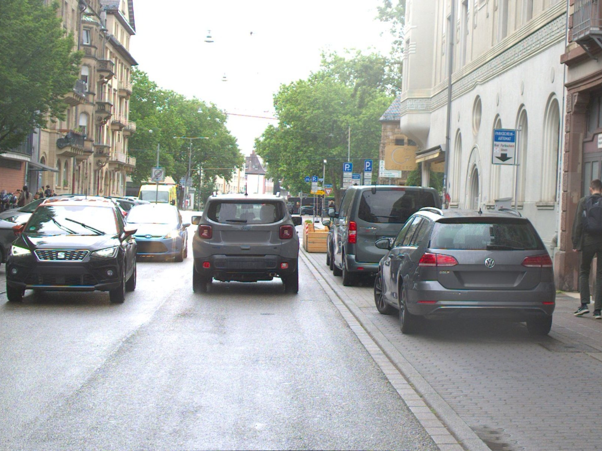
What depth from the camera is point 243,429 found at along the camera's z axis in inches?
341

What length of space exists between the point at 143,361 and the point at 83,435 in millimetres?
3968

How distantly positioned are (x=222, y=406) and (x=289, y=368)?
2.40m

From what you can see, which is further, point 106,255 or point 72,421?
point 106,255

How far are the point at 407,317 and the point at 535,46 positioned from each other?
14.6 meters

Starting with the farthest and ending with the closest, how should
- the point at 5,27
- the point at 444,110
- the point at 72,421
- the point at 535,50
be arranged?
1. the point at 444,110
2. the point at 5,27
3. the point at 535,50
4. the point at 72,421

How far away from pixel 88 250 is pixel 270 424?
1028cm

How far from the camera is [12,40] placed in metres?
34.8

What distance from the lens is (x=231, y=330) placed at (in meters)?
15.4

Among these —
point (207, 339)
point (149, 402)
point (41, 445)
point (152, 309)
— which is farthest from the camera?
point (152, 309)

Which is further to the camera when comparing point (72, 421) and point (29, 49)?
point (29, 49)

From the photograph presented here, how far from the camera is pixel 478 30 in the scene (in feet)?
124

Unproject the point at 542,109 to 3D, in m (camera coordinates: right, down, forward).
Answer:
(5.04, -2.42, 26.97)

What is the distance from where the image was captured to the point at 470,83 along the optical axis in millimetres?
37295

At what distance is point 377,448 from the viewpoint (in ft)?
26.7

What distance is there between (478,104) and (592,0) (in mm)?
14655

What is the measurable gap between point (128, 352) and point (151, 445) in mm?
5153

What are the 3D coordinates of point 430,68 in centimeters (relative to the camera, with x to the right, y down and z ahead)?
(438, -526, 4362)

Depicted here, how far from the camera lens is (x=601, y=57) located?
21.1 m

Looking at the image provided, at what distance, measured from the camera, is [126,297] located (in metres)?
19.5

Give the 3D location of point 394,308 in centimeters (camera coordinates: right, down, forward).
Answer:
(126, 112, 1744)

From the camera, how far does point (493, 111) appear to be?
32989 mm

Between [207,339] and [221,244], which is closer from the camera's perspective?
[207,339]
